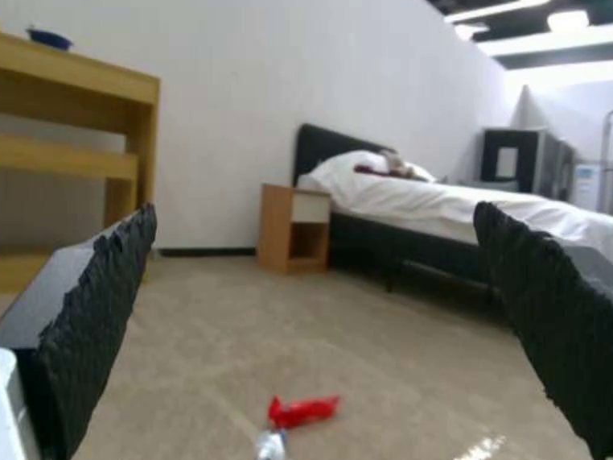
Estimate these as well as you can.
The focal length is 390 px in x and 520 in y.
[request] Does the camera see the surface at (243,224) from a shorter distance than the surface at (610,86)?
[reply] Yes
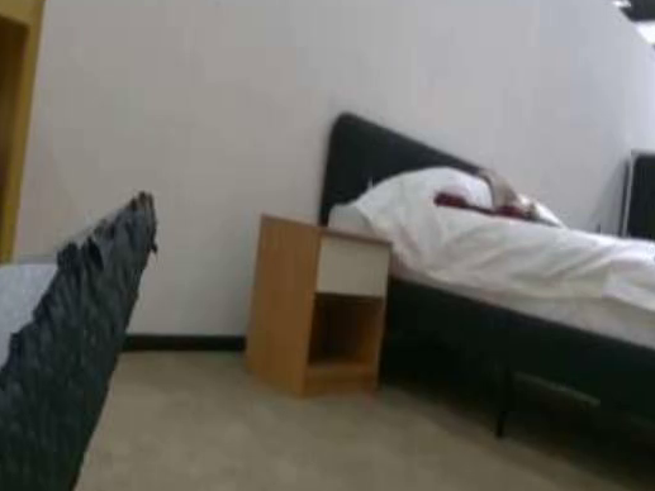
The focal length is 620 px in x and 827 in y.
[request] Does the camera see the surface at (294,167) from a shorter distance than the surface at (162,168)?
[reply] No
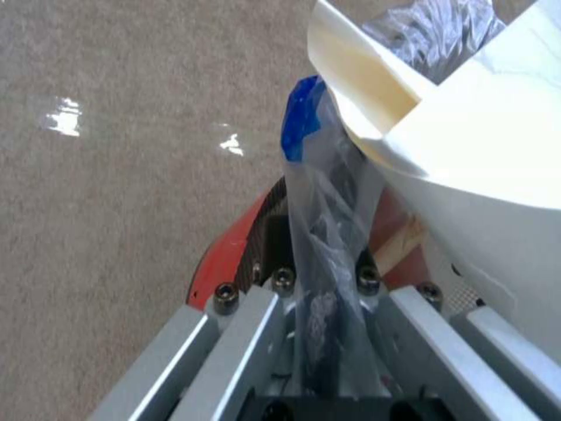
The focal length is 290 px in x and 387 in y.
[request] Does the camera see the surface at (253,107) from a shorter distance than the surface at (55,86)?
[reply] No
